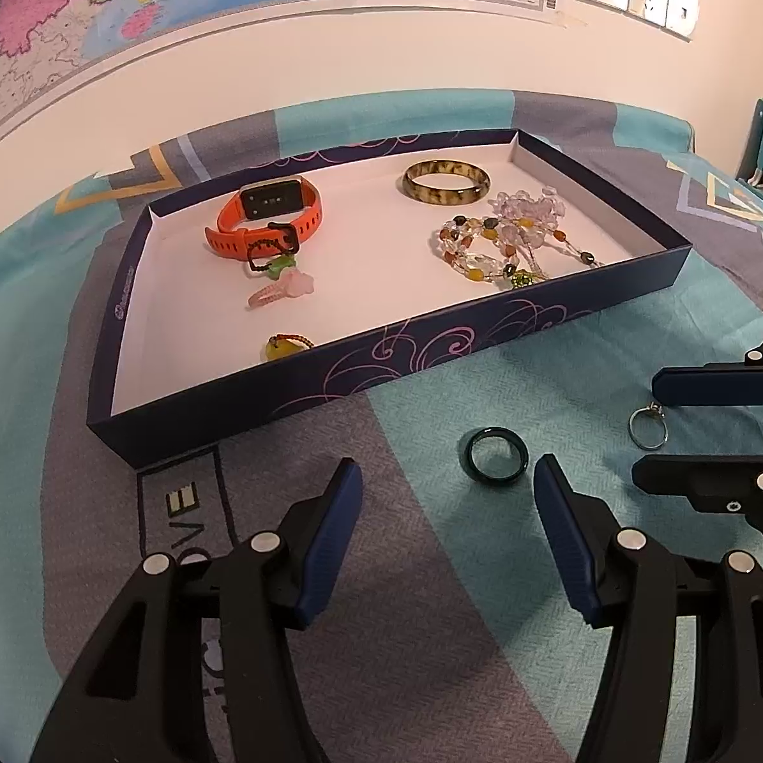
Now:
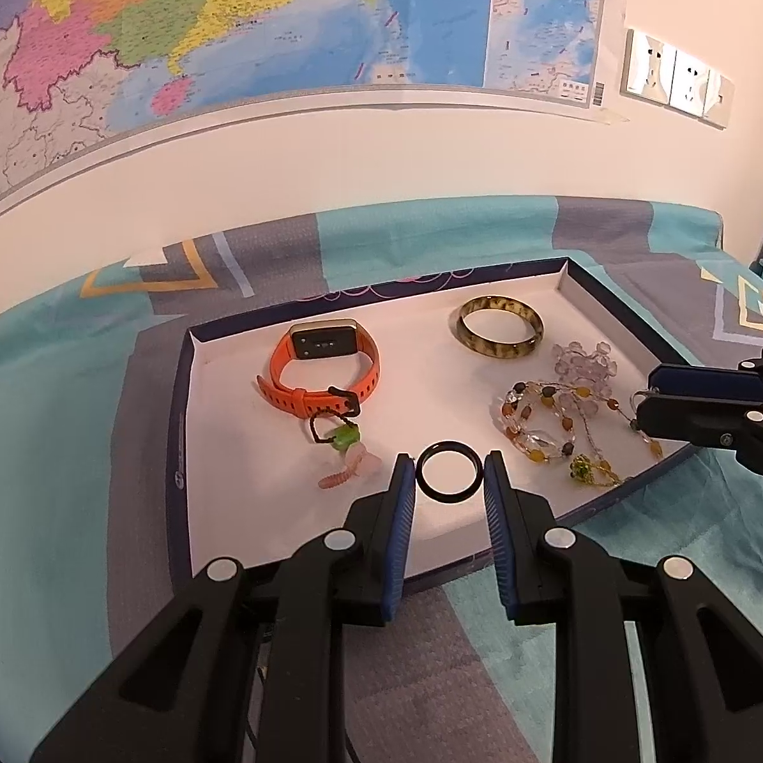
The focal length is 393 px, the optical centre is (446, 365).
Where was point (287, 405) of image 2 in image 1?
[230, 248]
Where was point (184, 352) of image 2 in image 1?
[141, 223]
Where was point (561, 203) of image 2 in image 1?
[519, 97]
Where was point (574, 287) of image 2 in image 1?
[527, 156]
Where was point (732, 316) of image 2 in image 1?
[699, 198]
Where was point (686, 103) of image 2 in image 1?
[646, 11]
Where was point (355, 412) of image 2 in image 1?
[295, 250]
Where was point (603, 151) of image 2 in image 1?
[560, 51]
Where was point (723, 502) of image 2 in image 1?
[693, 340]
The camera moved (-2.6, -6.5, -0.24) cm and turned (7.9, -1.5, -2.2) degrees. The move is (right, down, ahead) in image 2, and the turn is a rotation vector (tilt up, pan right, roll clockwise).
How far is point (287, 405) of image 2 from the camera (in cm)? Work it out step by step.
Same point in image 1: (230, 248)
Lens distortion: too large to triangulate
Estimated depth ≈ 20.3 cm
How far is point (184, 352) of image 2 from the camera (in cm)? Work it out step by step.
Same point in image 1: (141, 223)
Lens distortion: too large to triangulate
Estimated depth ≈ 20.2 cm
